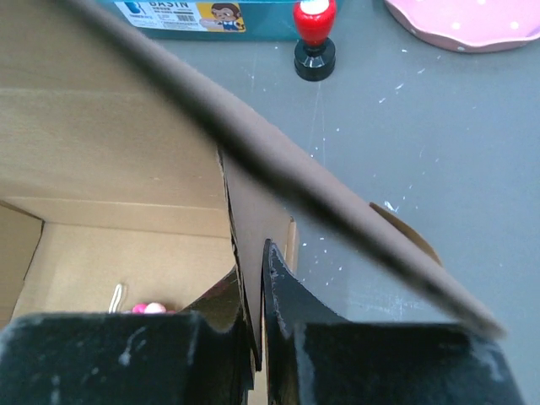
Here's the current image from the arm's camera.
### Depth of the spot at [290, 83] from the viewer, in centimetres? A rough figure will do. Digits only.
34

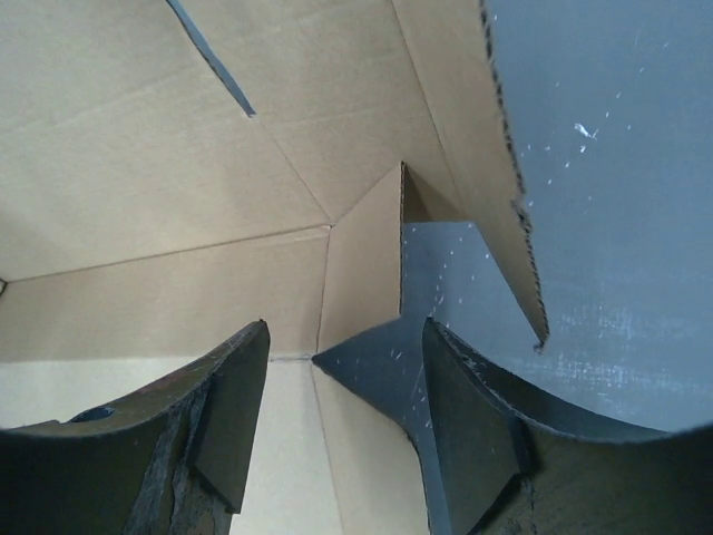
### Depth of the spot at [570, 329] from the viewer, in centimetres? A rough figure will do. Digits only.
23

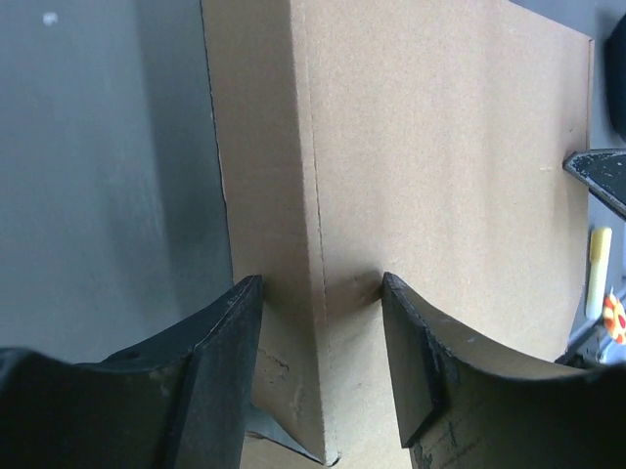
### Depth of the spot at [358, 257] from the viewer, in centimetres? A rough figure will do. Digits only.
14

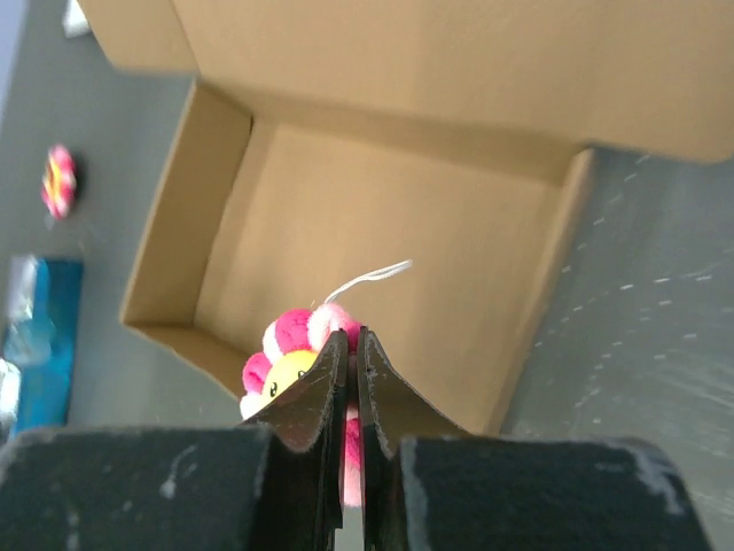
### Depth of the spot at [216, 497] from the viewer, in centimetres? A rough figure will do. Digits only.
3

